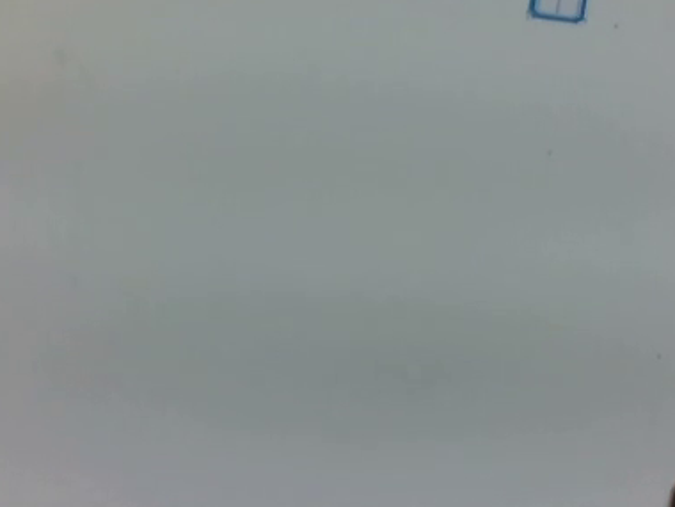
Along the viewing direction, how far away is the spot at pixel (x=503, y=139) in centimeters?
around 47.1 cm

what is distance of the spot at pixel (x=604, y=442) to the camera
Measure in centimeters.
around 39.2 cm

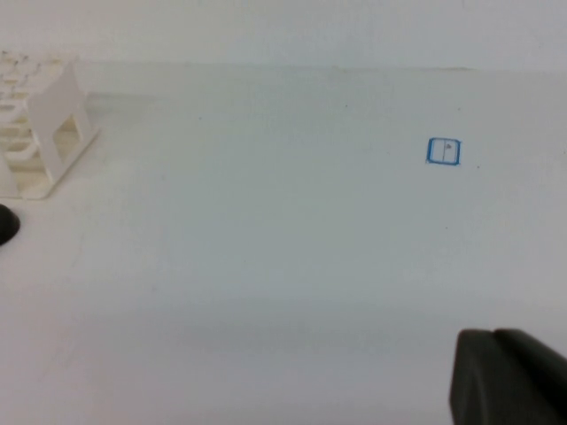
Along the viewing direction, how far away is the spot at pixel (x=92, y=221) in centimeters?
around 38.8 cm

what is distance of the spot at pixel (x=225, y=151) to the camera
Measure in centimeters.
around 46.1 cm

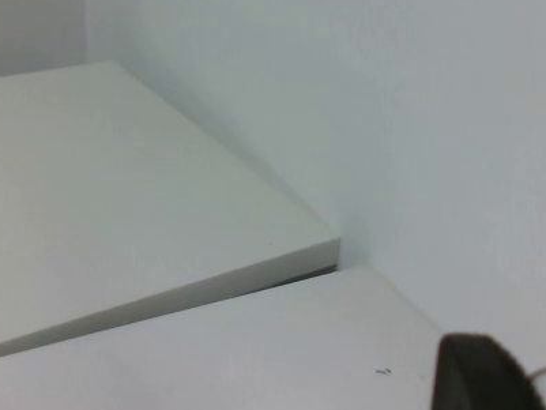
Along the viewing direction, how far away is the spot at pixel (x=456, y=224) in centimeters?
around 59.9 cm

what is distance of the spot at pixel (x=302, y=375) to the camera
Measure in centimeters.
around 59.2 cm

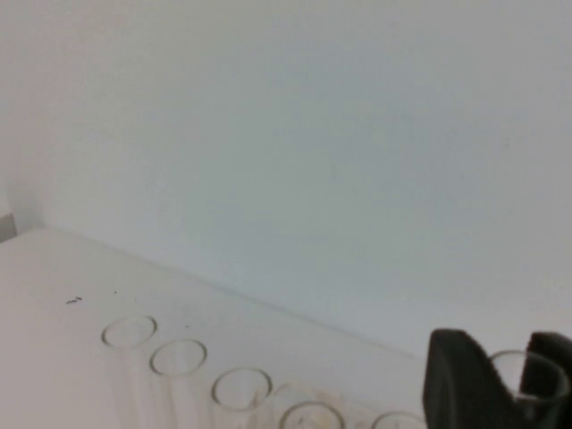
Along the viewing direction, how far away is the test tube at (x=529, y=389) in centimeters?
around 11.1 cm

what is distance of the spot at pixel (x=90, y=19) to the camera
Measure in centimeters.
around 45.2 cm

